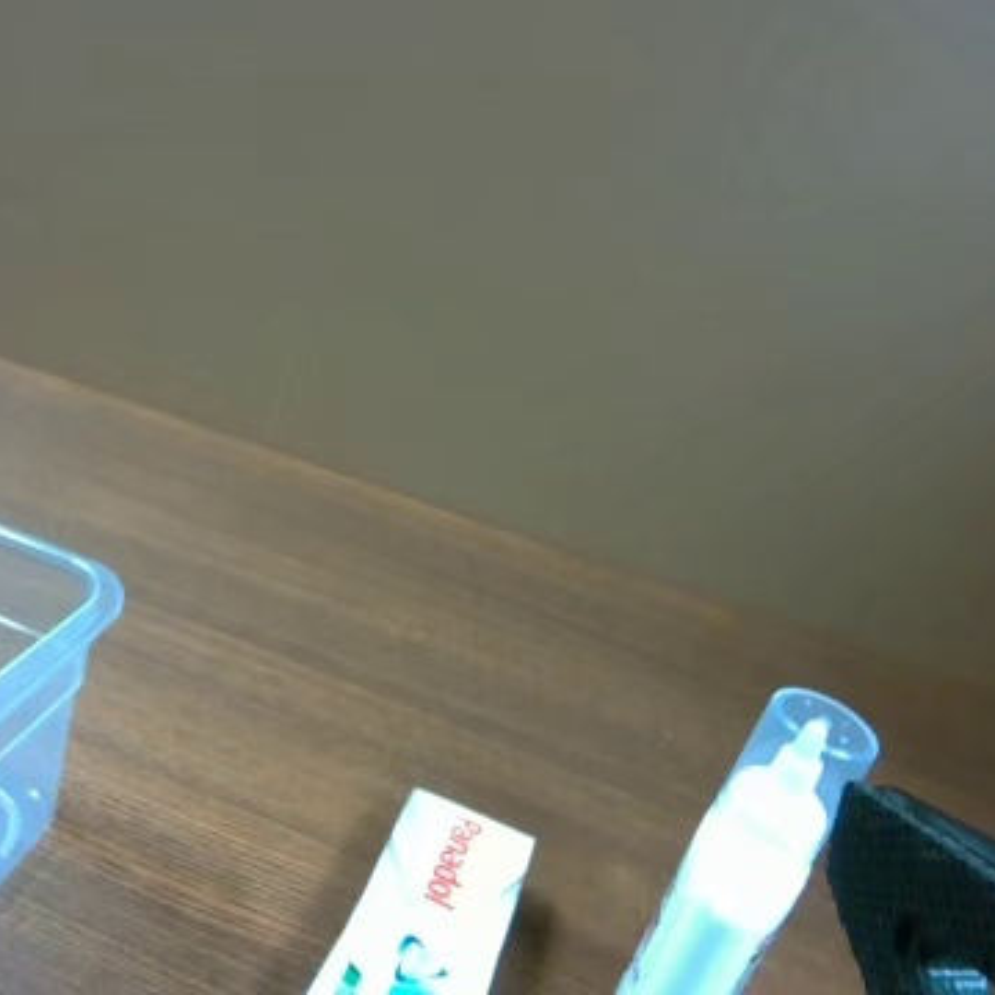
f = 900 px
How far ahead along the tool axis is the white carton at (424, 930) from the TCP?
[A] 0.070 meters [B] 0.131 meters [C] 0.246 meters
B
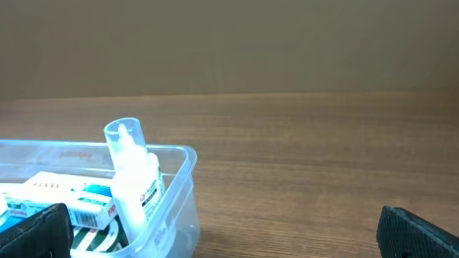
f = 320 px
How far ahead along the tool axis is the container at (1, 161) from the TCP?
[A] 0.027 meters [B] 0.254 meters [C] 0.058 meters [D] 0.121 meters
B
